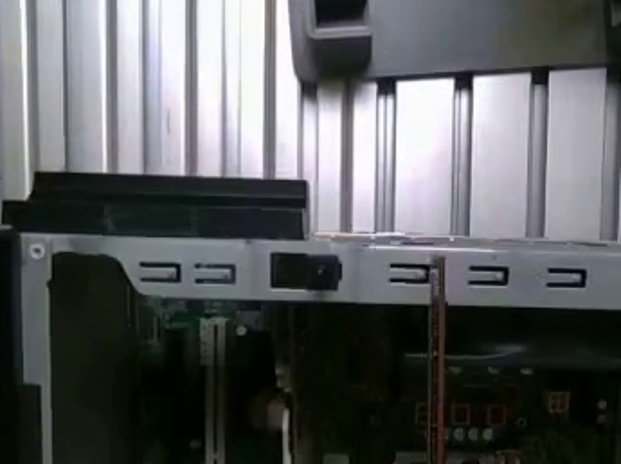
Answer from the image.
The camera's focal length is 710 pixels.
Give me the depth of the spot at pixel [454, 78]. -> approximately 36.2 cm
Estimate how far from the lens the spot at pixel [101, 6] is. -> approximately 37.2 cm
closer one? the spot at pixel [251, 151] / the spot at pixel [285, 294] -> the spot at pixel [285, 294]
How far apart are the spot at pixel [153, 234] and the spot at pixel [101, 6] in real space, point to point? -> approximately 20.6 cm
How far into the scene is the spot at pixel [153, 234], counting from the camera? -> approximately 20.8 cm
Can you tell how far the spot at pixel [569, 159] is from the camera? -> approximately 35.9 cm
